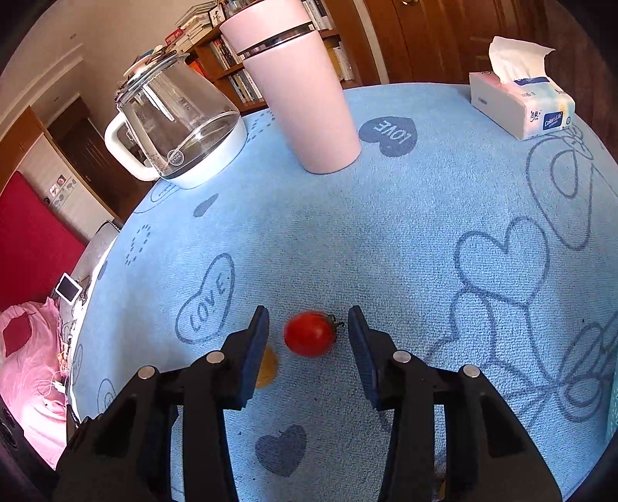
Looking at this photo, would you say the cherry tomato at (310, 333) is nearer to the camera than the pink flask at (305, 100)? Yes.
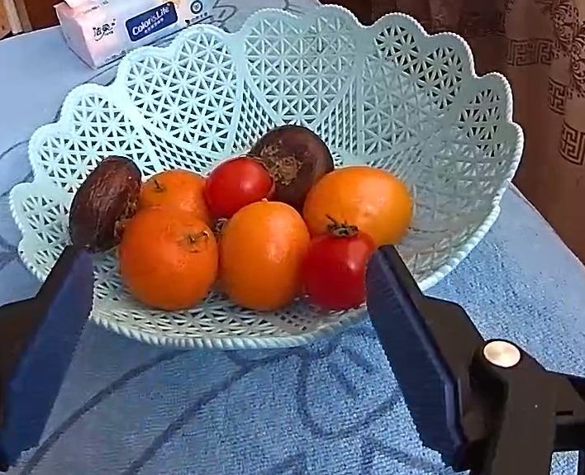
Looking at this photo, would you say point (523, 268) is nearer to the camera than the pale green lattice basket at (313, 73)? Yes.
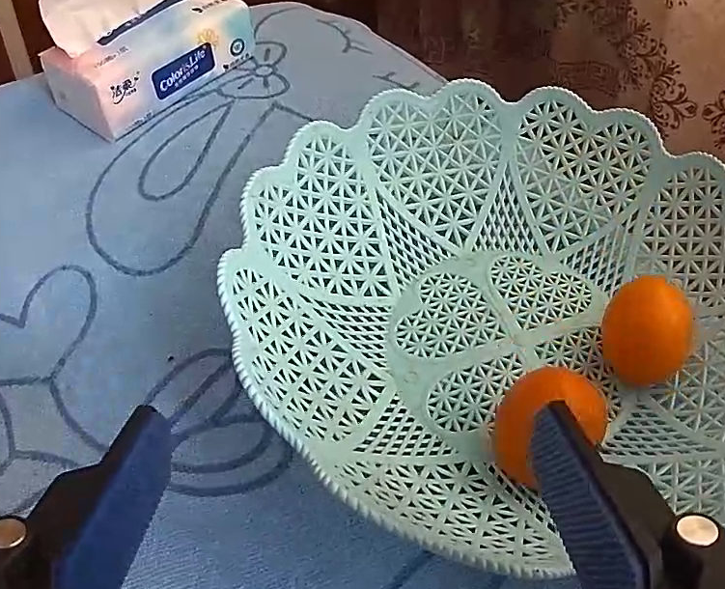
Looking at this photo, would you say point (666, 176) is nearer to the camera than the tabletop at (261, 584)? No.
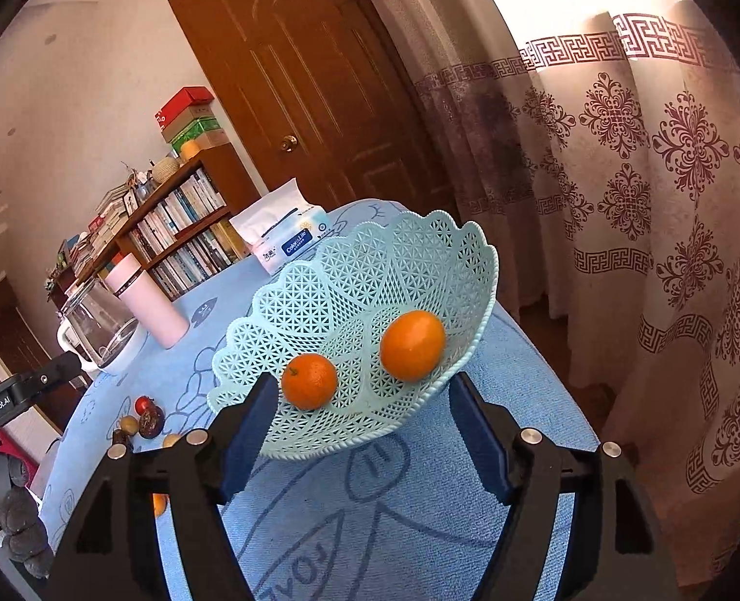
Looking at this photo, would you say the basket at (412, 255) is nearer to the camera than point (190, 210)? Yes.
